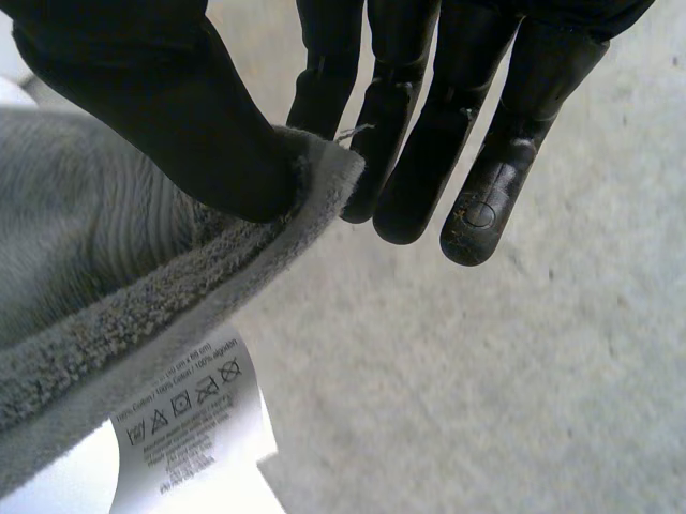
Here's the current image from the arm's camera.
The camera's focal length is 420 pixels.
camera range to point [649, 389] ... 0.630 m
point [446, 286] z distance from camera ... 0.700 m
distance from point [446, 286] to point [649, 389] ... 0.333 m
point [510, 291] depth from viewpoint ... 0.680 m
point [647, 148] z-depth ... 0.656 m
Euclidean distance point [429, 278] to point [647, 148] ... 0.397 m
